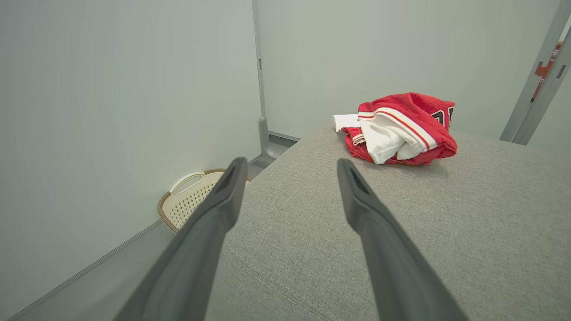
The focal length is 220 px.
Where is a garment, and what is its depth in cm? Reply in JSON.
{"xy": [405, 119], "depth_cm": 32.8}
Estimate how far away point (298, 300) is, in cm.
21.3
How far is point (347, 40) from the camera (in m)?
0.782
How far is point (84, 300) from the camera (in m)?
0.471
